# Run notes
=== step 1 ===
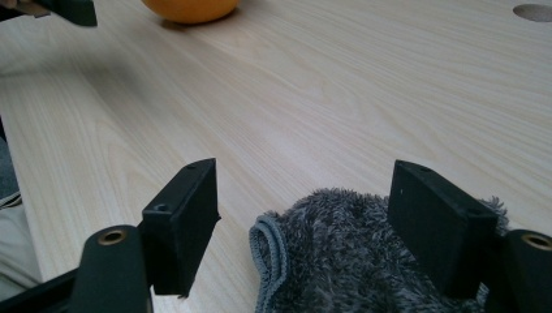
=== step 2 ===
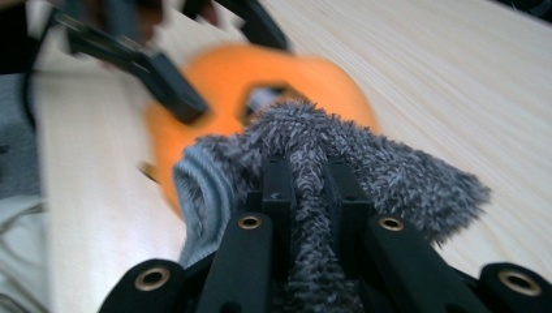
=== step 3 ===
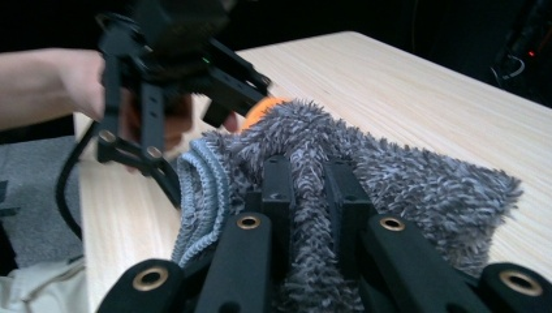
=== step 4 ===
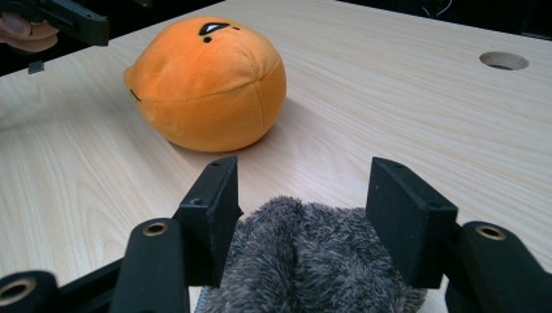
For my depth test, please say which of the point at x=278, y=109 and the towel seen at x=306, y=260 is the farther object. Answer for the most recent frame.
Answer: the point at x=278, y=109
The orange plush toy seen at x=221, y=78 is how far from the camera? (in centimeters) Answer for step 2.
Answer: 15.7 cm
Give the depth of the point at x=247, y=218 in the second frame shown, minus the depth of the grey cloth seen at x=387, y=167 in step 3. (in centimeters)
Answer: -2.6 cm
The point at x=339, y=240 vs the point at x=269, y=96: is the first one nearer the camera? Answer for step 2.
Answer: yes
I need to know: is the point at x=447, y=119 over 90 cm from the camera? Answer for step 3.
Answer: no
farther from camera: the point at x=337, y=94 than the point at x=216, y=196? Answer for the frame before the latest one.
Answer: yes
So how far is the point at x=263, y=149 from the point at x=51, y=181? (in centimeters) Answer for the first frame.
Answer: 16.0 cm
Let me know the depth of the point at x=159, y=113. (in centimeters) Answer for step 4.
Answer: 21.8 cm
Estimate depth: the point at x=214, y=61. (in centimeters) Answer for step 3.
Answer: 20.4 cm
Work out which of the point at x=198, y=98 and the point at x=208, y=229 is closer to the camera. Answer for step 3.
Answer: the point at x=208, y=229
